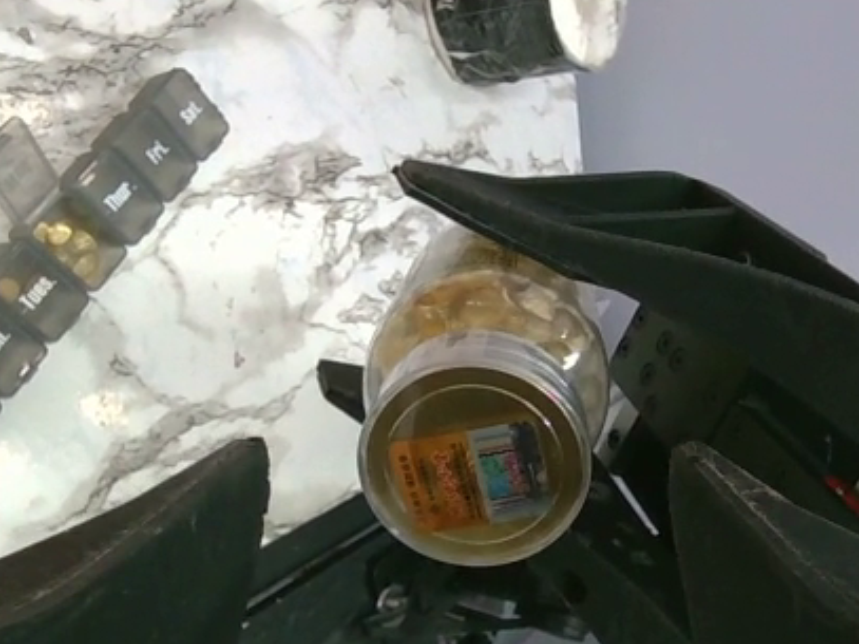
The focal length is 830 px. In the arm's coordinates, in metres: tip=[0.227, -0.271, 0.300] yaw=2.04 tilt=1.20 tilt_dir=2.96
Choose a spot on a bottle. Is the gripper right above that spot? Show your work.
Bottle: at (488, 362)
Spot straight below the gripper: (466, 454)
Gap right in the picture ≈ -0.011 m (measured in the arm's xy plane; from this camera angle, the point appears right of the landing spot)
Gap up in the picture ≈ 0.017 m
Picture right, in the arm's axes = (cos(yaw), sin(yaw)) = (cos(2.04), sin(2.04)) = (-0.452, 0.892)
Picture up, in the arm's axes = (-sin(yaw), cos(yaw)) = (-0.892, -0.452)
Move = gap right × picture right + gap up × picture up = -0.011 × (-0.452, 0.892) + 0.017 × (-0.892, -0.452) = (-0.010, -0.017) m
New position = tip + move = (0.227, -0.271) + (-0.010, -0.017) = (0.217, -0.288) m
Length of the move = √((-0.010)² + (-0.017)²) = 0.01972 m
Lined up (within 0.02 m)? 0.01972 < 0.02, so yes
